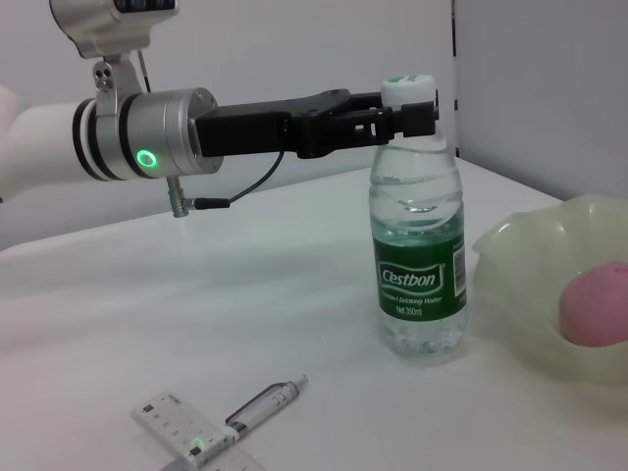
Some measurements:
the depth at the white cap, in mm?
338 millimetres
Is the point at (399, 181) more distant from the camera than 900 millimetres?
No
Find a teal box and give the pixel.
No teal box in this image
